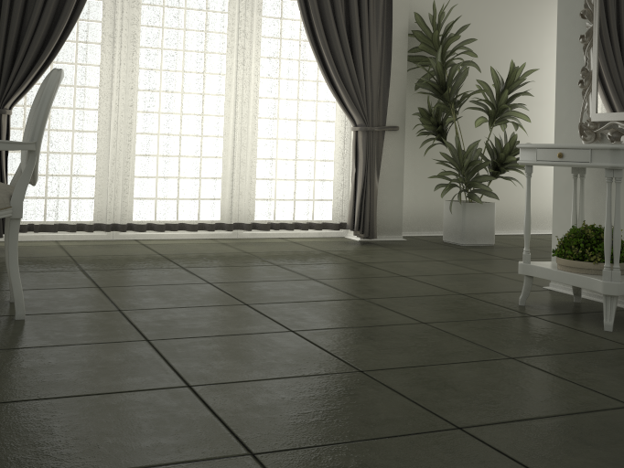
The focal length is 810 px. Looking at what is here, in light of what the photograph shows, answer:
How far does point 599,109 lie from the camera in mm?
4132

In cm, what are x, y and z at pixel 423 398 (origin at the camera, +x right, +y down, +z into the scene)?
(33, 49, 251)

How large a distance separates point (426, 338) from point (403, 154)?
12.5ft

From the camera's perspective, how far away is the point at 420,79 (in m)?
6.50

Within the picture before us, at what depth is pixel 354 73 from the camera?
6.31 m

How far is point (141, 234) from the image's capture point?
6.35 m

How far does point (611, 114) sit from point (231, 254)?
2729 millimetres

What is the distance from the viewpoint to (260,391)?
8.26 ft

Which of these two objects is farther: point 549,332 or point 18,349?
point 549,332

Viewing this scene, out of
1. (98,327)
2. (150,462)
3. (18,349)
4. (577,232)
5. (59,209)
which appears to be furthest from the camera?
(59,209)

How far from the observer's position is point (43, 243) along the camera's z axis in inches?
233

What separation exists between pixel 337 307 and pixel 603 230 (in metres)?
1.30

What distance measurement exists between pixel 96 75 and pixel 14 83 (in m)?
0.63

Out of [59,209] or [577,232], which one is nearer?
[577,232]

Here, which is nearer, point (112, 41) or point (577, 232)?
point (577, 232)

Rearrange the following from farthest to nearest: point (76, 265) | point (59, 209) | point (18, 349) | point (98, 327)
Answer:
1. point (59, 209)
2. point (76, 265)
3. point (98, 327)
4. point (18, 349)

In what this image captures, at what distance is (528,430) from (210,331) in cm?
145

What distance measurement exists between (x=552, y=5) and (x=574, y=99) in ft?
12.4

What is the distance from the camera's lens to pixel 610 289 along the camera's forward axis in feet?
11.5

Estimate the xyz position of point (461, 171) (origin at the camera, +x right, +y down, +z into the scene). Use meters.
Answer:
(1.22, -0.51, 6.56)

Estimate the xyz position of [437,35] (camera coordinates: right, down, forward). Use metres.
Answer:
(1.07, -1.68, 6.70)

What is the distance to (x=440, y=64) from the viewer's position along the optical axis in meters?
6.37

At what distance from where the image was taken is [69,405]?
2.33 metres
